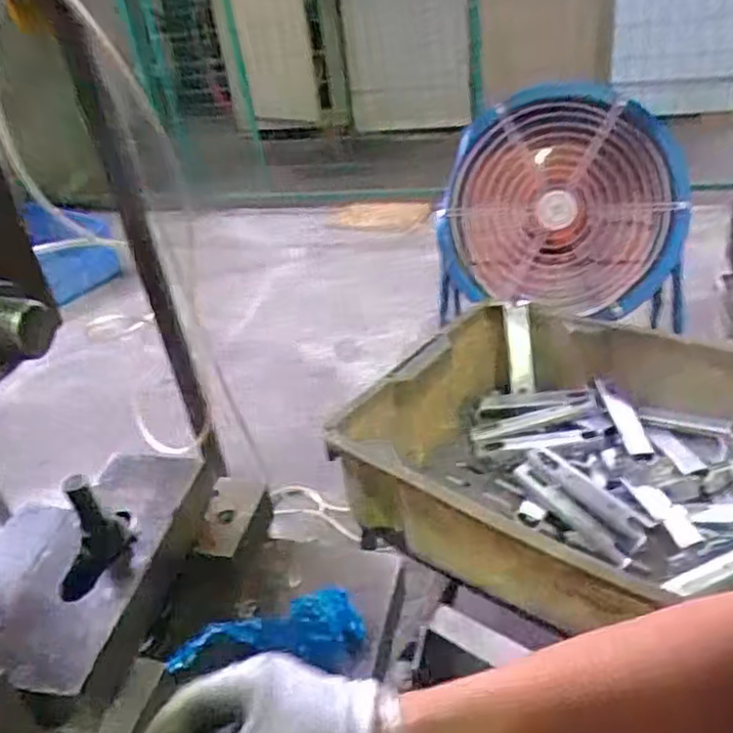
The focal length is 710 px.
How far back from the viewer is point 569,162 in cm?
132.1

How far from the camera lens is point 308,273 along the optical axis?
278.9cm

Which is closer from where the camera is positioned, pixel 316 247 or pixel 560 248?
pixel 560 248

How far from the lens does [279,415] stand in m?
1.982

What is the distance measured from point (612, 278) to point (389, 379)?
28.50 inches

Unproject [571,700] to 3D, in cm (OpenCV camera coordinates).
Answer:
(10.0, 16.3, 34.5)

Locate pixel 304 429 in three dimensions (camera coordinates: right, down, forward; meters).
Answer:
(-0.171, 0.174, 1.957)

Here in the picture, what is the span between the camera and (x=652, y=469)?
2.730 feet

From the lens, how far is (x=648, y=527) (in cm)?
78.2

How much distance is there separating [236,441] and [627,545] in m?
1.217

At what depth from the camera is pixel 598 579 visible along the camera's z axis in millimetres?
618

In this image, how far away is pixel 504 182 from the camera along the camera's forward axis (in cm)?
133.2

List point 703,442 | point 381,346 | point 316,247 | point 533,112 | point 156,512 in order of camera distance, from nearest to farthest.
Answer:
1. point 156,512
2. point 703,442
3. point 533,112
4. point 381,346
5. point 316,247

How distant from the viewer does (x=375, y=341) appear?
90.83 inches

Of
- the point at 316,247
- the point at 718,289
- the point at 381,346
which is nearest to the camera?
the point at 718,289

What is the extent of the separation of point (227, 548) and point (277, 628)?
7.6cm

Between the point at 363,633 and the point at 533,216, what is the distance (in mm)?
1021

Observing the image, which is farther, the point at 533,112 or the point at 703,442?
the point at 533,112

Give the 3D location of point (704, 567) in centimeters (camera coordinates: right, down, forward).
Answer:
(35.7, 21.2, 74.7)

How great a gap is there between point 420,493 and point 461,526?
0.173ft

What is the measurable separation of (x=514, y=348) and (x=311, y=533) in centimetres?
85.5

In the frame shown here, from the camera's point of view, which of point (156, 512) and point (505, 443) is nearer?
point (156, 512)

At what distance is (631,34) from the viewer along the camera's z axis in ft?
8.192
